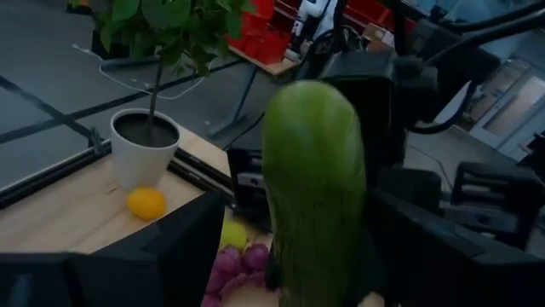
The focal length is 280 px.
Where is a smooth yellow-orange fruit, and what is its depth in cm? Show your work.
Position in the image: (146, 204)
Endpoints: (126, 203), (165, 203)
Apparent size = 165 - 126 = 39 px
Actual size ~ 7.1 cm
Depth = focal length * actual size / apparent size = 280 * 7.1 / 39 = 51.0 cm
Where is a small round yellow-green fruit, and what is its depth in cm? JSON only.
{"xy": [233, 230], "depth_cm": 53.1}
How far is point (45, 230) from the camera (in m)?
0.442
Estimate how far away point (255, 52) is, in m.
1.989
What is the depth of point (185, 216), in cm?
8.0
